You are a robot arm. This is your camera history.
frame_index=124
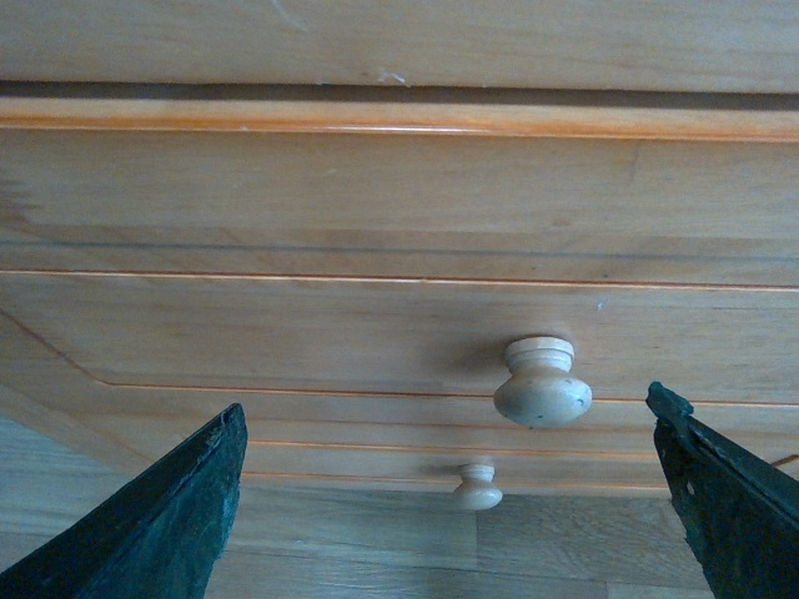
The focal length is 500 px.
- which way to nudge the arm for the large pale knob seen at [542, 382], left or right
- Right
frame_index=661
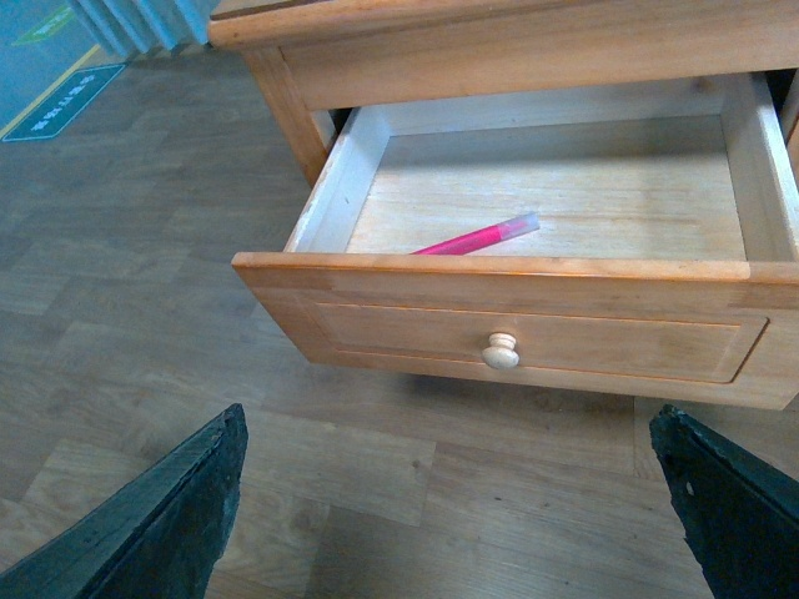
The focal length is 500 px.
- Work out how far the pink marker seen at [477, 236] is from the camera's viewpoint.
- 42.9 centimetres
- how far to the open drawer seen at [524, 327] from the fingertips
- 23.4 centimetres
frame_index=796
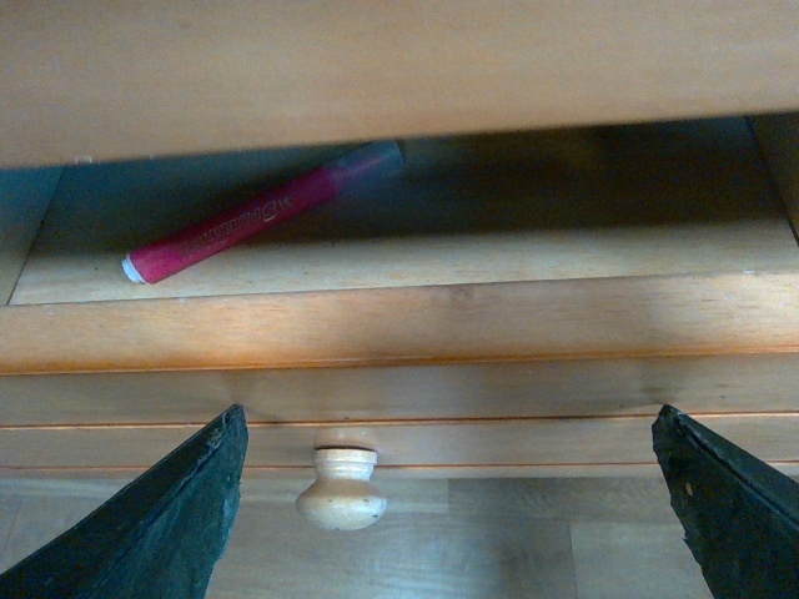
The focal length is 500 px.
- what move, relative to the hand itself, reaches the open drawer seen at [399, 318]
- 0.8 centimetres left, 2.7 centimetres up, 0.6 centimetres back
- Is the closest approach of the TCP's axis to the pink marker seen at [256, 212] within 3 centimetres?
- No
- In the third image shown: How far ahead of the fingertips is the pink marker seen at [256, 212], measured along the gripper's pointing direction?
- 12.6 centimetres
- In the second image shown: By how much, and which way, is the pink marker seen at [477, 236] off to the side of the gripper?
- 5.7 centimetres right
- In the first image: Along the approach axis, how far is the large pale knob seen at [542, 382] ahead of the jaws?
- 1.8 centimetres
